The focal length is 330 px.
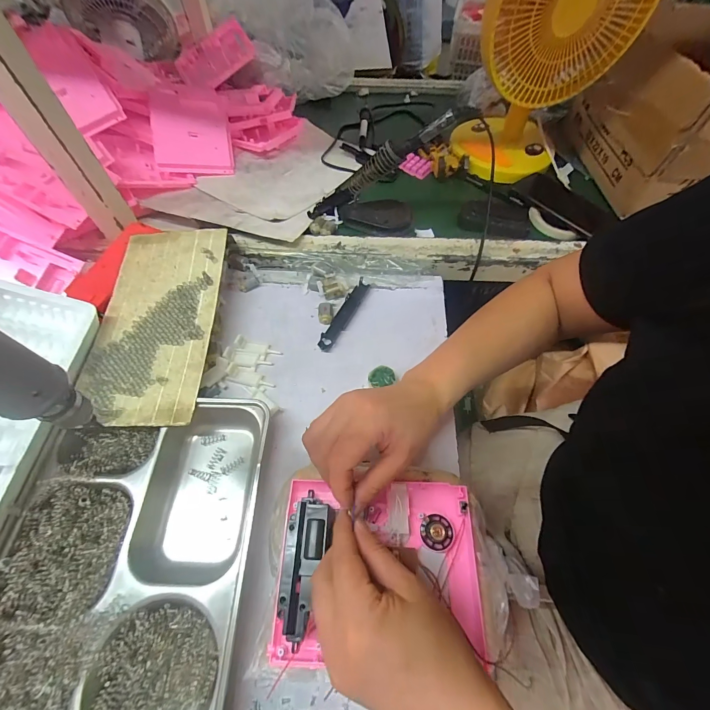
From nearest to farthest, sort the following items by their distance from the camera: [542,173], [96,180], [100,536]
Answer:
[100,536] < [96,180] < [542,173]

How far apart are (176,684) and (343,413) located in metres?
0.243

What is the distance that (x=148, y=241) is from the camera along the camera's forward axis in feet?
1.488

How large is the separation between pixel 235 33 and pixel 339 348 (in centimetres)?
79.4

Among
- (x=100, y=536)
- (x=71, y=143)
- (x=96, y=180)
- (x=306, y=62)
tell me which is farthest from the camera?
(x=306, y=62)

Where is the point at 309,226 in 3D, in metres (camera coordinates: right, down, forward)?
(-0.072, -0.203, 0.523)

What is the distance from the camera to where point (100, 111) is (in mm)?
515

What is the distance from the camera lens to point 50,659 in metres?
0.247

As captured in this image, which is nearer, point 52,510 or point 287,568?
point 287,568

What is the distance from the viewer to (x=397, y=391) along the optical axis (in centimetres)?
28.0

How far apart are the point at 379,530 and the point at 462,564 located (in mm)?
74

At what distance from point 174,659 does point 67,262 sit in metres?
0.488

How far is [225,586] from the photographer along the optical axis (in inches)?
10.86

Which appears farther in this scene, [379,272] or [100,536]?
[379,272]

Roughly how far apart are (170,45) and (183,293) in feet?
2.744

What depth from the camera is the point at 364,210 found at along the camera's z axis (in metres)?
0.540

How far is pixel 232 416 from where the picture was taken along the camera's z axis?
378 millimetres

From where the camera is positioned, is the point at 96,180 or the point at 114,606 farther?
the point at 96,180

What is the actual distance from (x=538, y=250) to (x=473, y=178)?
211 millimetres

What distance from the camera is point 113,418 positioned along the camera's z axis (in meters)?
0.345

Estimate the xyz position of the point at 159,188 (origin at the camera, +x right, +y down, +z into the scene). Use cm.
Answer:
(-33.4, -28.5, 56.8)

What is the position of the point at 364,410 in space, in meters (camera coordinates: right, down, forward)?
(0.007, 0.042, 0.250)

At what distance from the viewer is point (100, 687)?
0.248 metres
